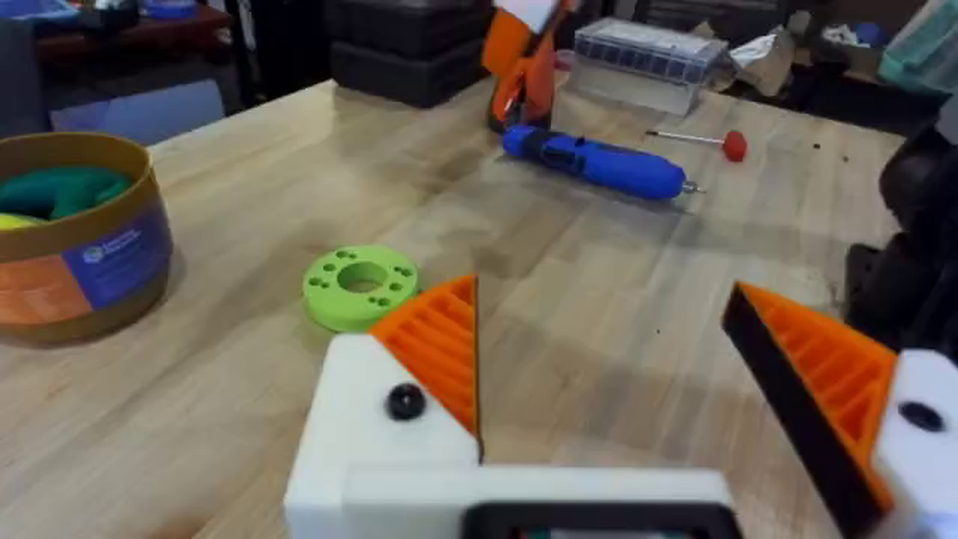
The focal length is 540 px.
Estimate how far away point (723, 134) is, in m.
0.75
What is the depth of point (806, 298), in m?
0.47
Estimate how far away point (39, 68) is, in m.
0.95
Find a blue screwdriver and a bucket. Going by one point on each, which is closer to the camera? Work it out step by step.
Blue screwdriver: pixel (593, 160), depth ≈ 58.2 cm
Bucket: pixel (90, 262), depth ≈ 34.0 cm
Compare the depths: 34.0 < 58.2
Answer: bucket
